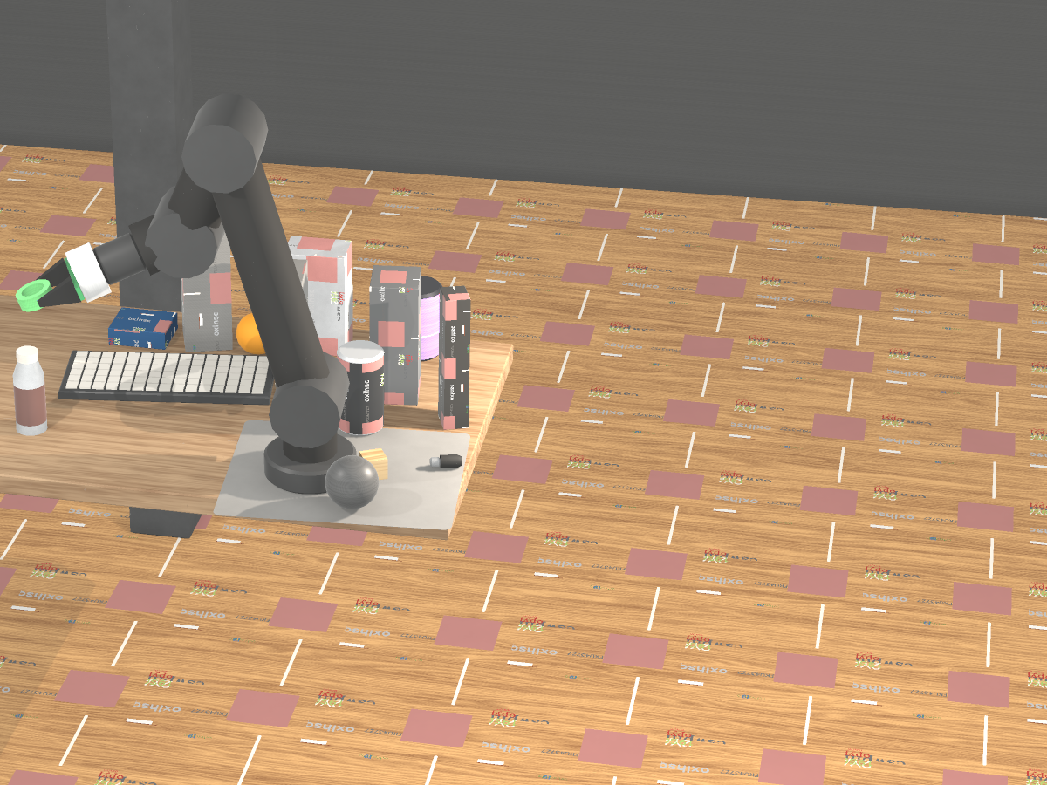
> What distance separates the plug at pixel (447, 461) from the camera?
393 cm
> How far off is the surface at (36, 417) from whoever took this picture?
399 cm
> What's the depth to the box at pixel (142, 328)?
424 cm
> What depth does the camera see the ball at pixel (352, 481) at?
380 cm
